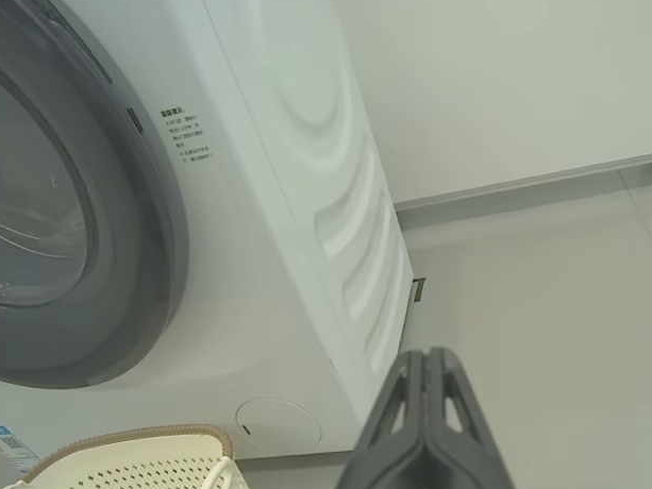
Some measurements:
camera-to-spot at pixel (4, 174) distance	596 mm
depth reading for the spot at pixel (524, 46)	915 mm
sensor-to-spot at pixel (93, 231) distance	541 mm
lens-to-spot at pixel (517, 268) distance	892 mm
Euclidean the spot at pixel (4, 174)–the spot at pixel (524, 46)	797 mm
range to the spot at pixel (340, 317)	607 mm
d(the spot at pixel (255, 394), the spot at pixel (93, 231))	241 mm
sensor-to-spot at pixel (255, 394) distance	618 mm
